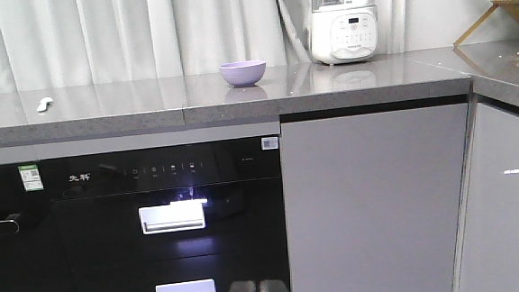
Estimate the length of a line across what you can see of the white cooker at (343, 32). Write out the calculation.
Real size ≈ 23.6 cm
Edge pixels: (308, 32), (377, 32)
Size in the image = 377 - 308 = 69 px
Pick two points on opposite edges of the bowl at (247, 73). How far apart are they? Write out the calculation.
Real size ≈ 11.3 cm
Edge pixels: (222, 73), (263, 73)
Size in the image = 263 - 222 = 41 px
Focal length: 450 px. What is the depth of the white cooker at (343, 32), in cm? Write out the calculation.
Depth = focal length · real size / size in the image = 450 · 23.6 / 69 = 153.9 cm
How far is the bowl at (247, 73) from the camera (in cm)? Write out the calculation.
Depth = focal length · real size / size in the image = 450 · 11.3 / 41 = 124.0 cm
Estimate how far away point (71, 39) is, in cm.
157.5
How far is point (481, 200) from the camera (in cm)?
108.5
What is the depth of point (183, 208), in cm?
118.3
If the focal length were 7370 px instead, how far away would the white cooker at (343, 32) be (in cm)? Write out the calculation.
Depth = focal length · real size / size in the image = 7370 · 23.6 / 69 = 2520.8 cm
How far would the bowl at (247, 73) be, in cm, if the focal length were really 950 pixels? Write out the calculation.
Depth = focal length · real size / size in the image = 950 · 11.3 / 41 = 261.8 cm
